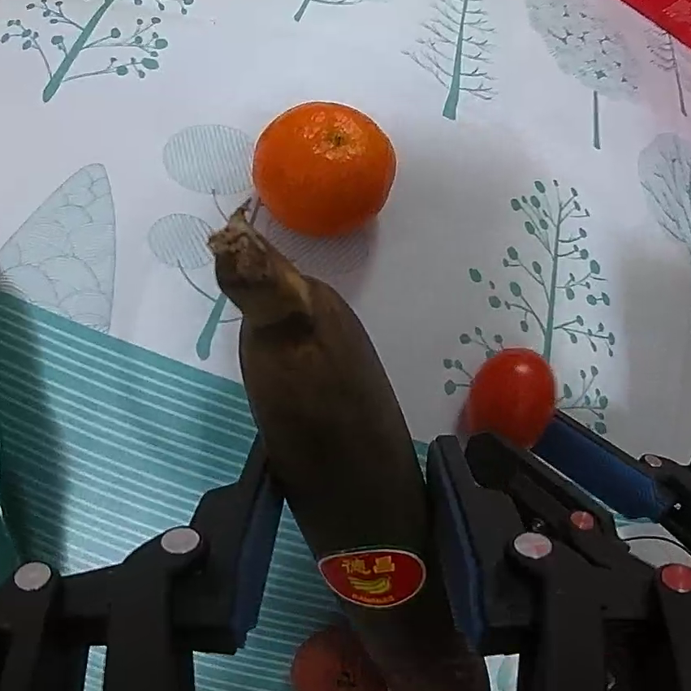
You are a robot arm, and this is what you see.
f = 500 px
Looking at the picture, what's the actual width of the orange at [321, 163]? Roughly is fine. 45 mm
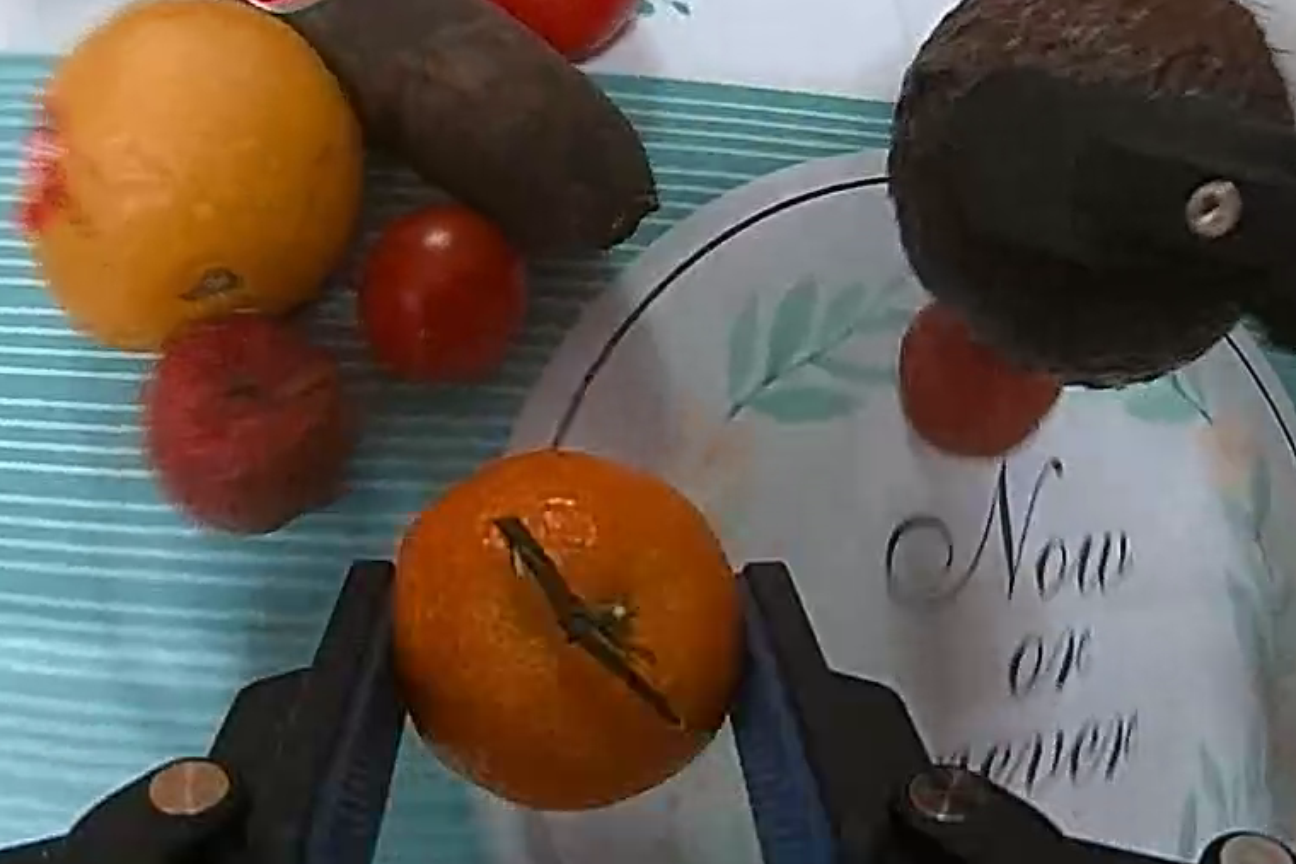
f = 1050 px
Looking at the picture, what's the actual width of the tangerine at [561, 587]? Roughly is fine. 36 mm
